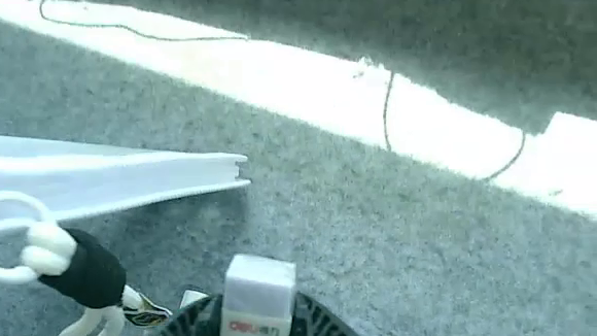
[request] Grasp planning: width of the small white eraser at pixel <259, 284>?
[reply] 2 centimeters
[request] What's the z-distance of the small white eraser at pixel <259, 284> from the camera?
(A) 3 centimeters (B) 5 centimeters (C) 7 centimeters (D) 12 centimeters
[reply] D
